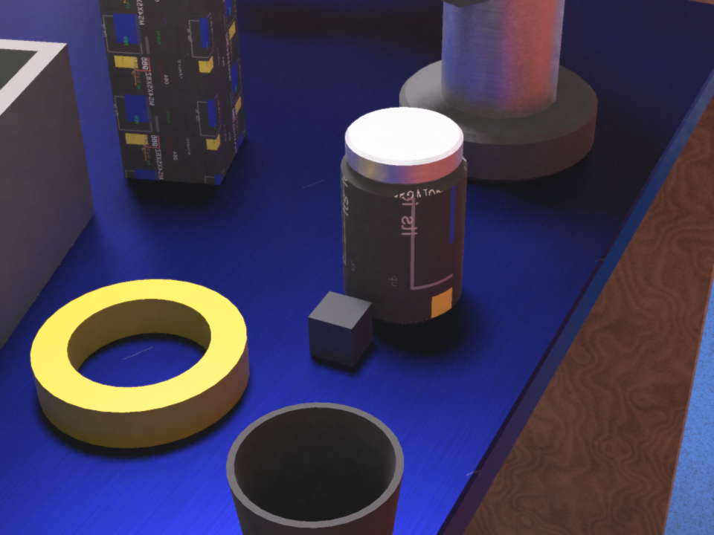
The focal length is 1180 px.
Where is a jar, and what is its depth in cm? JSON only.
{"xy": [404, 213], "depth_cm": 62.5}
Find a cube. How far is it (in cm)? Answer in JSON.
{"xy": [341, 328], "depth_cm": 63.2}
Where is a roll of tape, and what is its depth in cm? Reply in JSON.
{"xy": [146, 405], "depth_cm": 58.4}
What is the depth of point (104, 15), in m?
0.747
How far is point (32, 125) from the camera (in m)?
0.674
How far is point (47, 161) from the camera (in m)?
0.699
